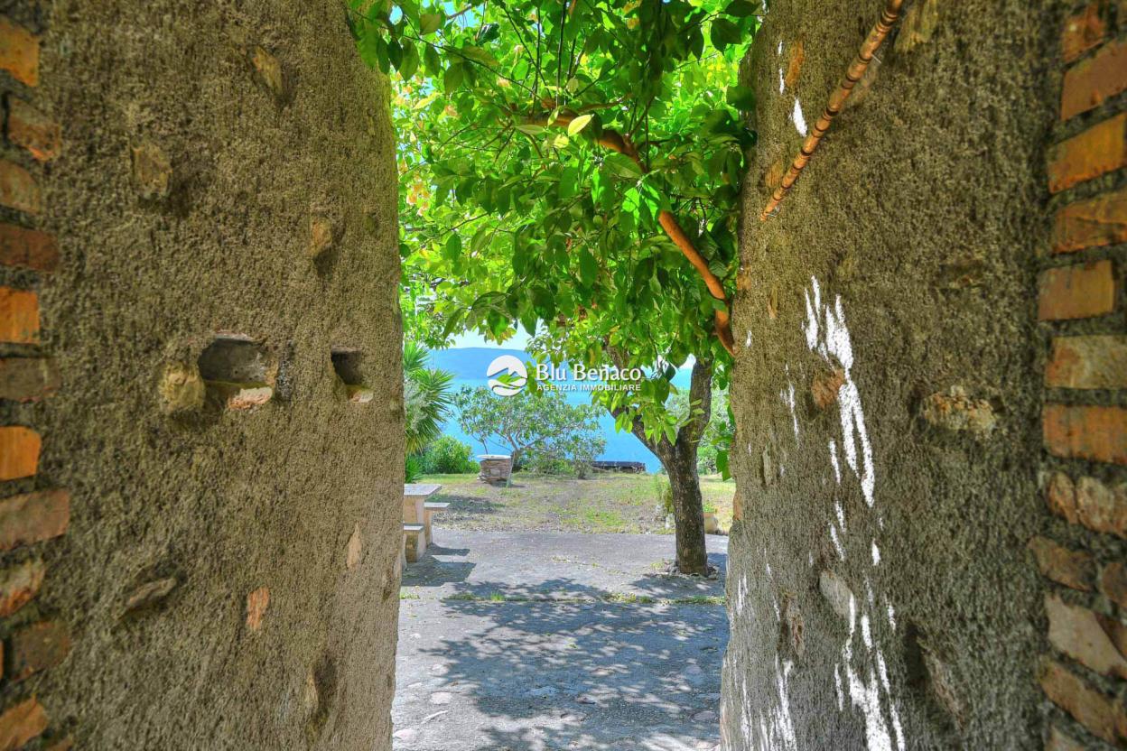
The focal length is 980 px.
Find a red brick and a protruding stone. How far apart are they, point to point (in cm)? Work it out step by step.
Red brick: pixel (1076, 292), depth ~ 159.3 cm
Protruding stone: pixel (959, 412), depth ~ 175.5 cm
Offset in the image plane ~ 23.7 cm
Depth offset = 175.5 - 159.3 = 16.2 cm
Straight-line distance = sqrt(offset in the image plane**2 + depth offset**2) = sqrt(23.7**2 + 16.2**2) = 28.7 cm
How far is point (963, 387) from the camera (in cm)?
175.0
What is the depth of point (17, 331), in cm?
167.7
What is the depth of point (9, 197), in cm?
166.6
